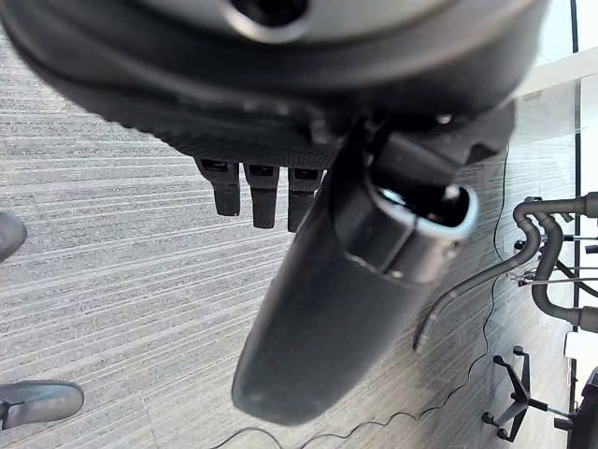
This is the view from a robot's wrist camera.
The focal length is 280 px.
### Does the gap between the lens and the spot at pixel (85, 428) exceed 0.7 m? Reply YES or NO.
NO.

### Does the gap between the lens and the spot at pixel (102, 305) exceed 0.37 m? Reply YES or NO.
YES.

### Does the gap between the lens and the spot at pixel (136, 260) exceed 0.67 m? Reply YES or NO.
NO.

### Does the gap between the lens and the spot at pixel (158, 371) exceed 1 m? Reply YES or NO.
NO.

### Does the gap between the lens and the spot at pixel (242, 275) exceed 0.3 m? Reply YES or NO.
YES.

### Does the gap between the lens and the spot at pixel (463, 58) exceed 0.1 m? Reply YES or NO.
NO.

